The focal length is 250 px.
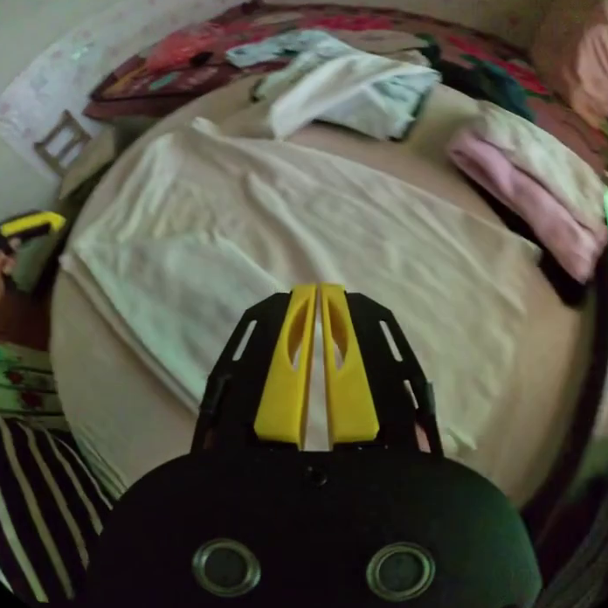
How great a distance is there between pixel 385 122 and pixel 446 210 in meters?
0.157

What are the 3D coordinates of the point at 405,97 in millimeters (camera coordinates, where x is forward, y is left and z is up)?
(295, -167, 340)

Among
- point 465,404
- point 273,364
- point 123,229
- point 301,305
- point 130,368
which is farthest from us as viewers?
point 123,229

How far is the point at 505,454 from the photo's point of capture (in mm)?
187

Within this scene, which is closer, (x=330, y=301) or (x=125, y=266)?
(x=330, y=301)

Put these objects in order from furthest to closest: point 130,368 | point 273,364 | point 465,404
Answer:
1. point 130,368
2. point 465,404
3. point 273,364

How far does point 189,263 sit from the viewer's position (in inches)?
11.47

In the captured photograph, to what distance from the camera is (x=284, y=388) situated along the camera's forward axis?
7.2 cm

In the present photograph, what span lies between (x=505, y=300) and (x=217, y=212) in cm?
38.9

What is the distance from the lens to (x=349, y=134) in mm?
330

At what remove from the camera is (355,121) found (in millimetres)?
302

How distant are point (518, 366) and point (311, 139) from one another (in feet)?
1.407

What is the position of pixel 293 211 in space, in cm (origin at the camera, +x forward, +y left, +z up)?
(29.9, 1.4, 11.7)

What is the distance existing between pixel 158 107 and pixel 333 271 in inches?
43.31

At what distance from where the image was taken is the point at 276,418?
0.064 meters

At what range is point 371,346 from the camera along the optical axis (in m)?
0.083

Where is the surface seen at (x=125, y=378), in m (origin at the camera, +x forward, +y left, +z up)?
(0.266, 0.234, -0.100)

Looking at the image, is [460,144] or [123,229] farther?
[123,229]

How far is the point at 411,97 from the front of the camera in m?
0.298

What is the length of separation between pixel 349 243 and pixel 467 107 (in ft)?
1.406

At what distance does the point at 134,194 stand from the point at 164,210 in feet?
0.356

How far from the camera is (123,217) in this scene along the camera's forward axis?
13.69 inches

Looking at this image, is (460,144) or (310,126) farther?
(310,126)
